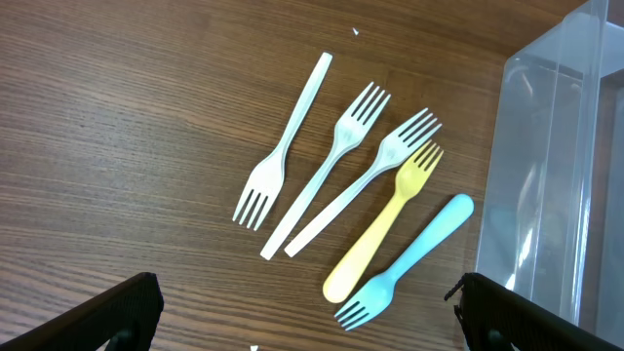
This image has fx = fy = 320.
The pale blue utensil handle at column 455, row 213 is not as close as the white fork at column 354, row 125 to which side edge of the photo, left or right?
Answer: left
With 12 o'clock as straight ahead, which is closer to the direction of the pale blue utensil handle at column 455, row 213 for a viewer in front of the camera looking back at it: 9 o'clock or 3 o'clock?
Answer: 9 o'clock
